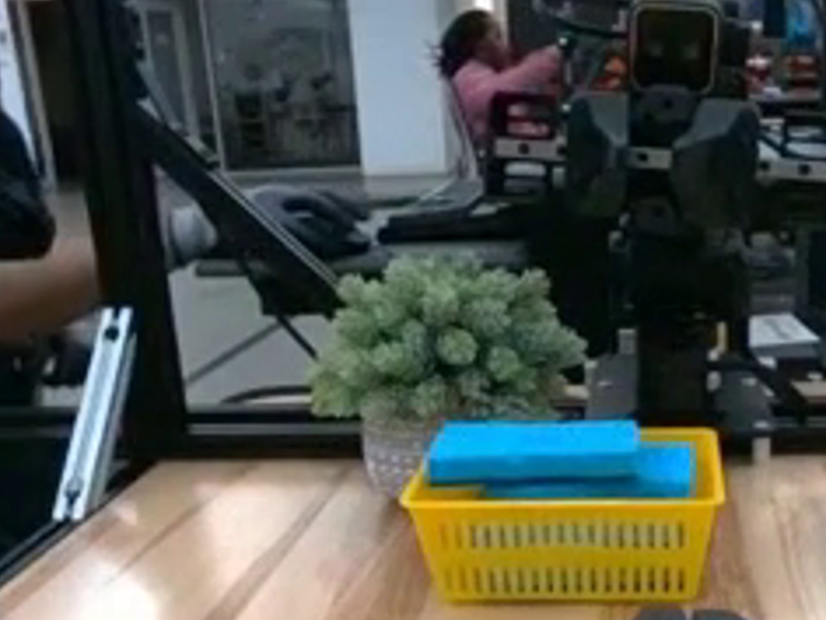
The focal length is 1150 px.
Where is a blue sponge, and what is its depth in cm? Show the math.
Position in the image: (488, 450)
Edges: (428, 453), (635, 453)
Apparent size = 635 - 428 = 207 px
Actual size ≈ 10.1 cm
Depth = focal length · actual size / apparent size = 1150 · 10.1 / 207 = 56.1 cm
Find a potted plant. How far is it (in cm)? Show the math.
Position in the image: (456, 348)
Edges: (319, 413), (547, 296)
Apparent size = √((547 - 319)² + (413 - 296)²) = 256 px
Actual size ≈ 14.4 cm
Depth = focal length · actual size / apparent size = 1150 · 14.4 / 256 = 64.7 cm
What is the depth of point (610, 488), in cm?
55.5
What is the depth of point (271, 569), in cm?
60.6
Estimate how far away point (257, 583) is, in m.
0.592
